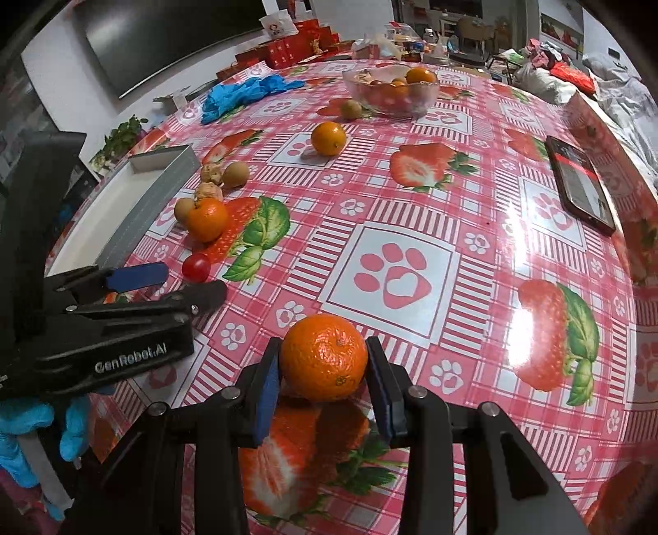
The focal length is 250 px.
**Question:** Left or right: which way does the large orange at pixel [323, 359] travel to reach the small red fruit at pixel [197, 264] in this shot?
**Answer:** left

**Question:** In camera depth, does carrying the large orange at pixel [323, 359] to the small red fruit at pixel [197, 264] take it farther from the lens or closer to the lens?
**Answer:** farther

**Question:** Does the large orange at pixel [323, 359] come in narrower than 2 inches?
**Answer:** Yes

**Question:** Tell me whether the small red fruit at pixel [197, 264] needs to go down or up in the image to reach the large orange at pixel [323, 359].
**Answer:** down

